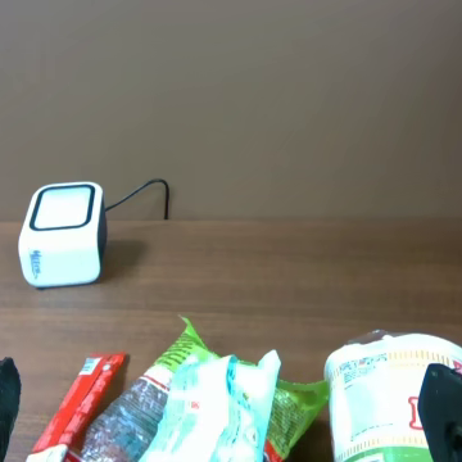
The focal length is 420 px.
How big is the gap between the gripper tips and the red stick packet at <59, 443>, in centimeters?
21.6 centimeters.

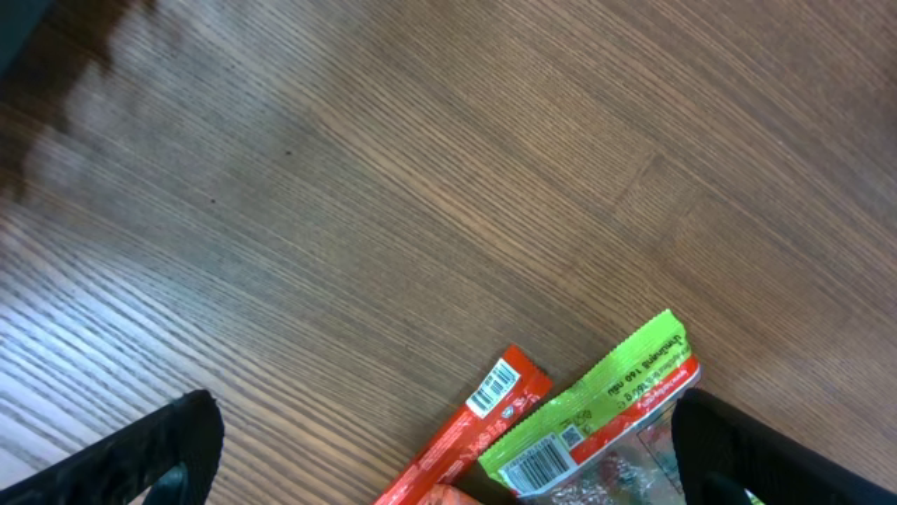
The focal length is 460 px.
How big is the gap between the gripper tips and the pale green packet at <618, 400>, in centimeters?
21.1 centimeters.

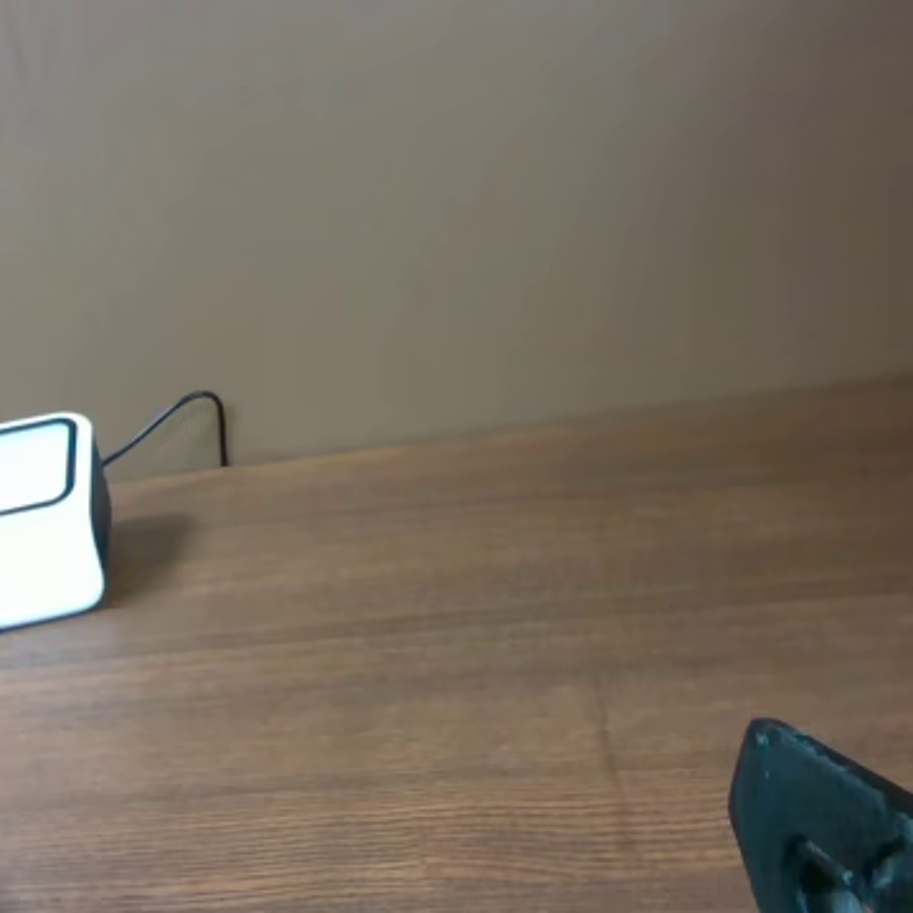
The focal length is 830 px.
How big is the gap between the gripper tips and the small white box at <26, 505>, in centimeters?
43.3 centimeters.

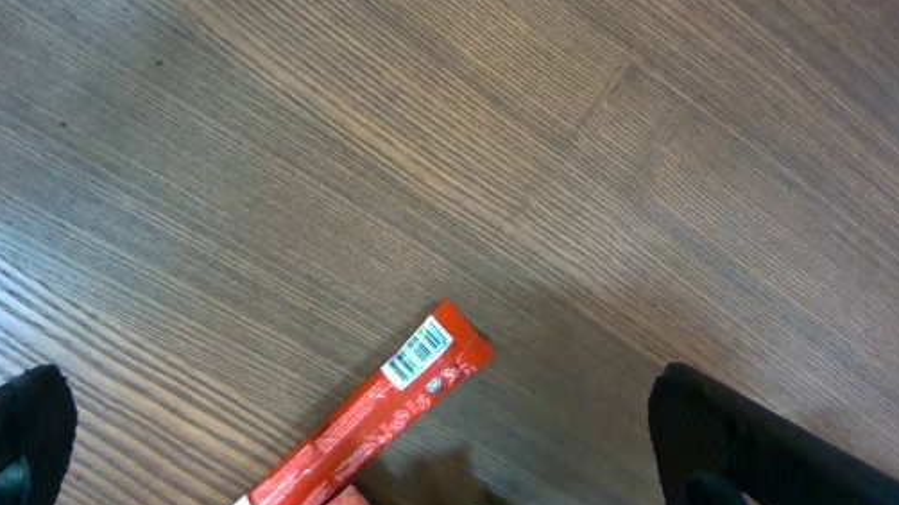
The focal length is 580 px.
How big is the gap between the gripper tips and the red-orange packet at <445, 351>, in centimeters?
17.0 centimeters.

